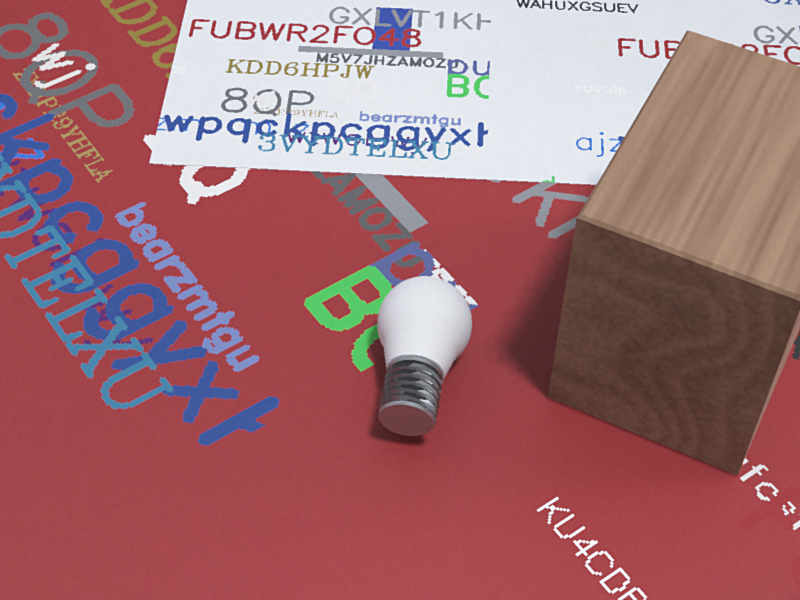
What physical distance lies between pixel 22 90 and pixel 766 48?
0.223 metres

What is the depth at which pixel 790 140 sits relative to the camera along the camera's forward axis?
1.002 ft

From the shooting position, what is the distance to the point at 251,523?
32.0 cm

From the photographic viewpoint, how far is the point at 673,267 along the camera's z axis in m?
0.288

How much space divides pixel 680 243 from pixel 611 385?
5.2 centimetres

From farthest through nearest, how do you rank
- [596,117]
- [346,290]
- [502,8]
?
[502,8] > [596,117] > [346,290]

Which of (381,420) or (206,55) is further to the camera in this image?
(206,55)

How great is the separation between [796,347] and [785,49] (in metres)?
0.114

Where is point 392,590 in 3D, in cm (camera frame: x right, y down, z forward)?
(-0.2, 6.4, 31.0)

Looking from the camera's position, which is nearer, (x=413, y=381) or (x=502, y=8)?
(x=413, y=381)

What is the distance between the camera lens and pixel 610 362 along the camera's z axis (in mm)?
321

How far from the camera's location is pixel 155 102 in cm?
40.7

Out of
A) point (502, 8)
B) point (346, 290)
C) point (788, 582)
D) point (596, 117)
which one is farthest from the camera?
point (502, 8)

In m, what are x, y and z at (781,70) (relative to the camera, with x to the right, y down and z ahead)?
(0.087, -0.052, 0.320)

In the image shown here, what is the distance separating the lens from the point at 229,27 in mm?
428

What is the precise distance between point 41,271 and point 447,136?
119 millimetres

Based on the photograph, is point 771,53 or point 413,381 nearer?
point 413,381

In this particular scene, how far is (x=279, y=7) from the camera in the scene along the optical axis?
1.424 feet

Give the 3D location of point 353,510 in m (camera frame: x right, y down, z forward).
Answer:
(-0.011, 0.049, 0.322)

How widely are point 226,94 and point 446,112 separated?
65 mm

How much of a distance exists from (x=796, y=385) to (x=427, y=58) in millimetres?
149

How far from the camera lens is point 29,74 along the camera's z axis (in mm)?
414

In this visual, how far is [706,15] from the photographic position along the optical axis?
1.424 ft
